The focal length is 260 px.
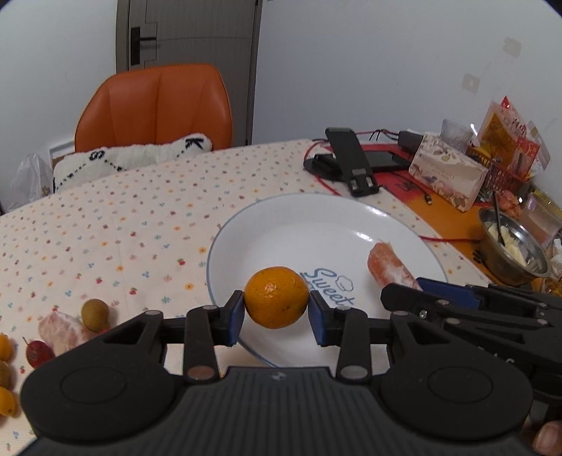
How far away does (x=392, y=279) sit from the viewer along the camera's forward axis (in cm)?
16.5

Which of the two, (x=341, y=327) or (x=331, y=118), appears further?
(x=331, y=118)

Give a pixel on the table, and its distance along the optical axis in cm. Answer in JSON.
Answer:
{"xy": [123, 218], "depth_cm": 28.3}

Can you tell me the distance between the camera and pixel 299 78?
1.176 metres

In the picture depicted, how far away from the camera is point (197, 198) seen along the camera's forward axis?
0.328 meters

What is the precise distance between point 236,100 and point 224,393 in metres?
1.797

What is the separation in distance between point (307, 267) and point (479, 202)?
0.464 metres

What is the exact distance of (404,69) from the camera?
27.58 inches

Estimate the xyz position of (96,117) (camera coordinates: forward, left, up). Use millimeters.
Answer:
(546, 510, 330)

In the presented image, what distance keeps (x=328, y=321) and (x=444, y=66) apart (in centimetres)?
88.7

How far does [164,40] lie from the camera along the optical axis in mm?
1068

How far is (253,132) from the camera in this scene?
1741 millimetres

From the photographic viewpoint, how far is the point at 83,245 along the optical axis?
0.239 m

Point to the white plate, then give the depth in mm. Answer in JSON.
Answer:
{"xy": [299, 218], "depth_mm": 269}

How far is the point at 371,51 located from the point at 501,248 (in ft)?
2.989

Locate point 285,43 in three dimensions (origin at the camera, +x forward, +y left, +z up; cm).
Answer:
(115.8, -3.9, 105.6)

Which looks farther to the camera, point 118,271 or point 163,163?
point 163,163

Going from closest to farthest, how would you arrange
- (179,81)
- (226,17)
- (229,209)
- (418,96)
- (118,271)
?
1. (118,271)
2. (229,209)
3. (179,81)
4. (418,96)
5. (226,17)

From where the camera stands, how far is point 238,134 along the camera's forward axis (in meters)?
1.739
